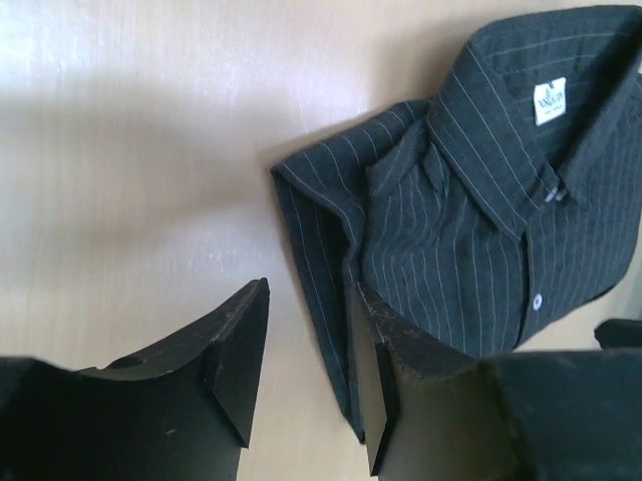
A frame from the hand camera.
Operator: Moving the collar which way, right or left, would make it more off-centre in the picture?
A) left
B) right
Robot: B
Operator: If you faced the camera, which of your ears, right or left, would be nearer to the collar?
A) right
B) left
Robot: B
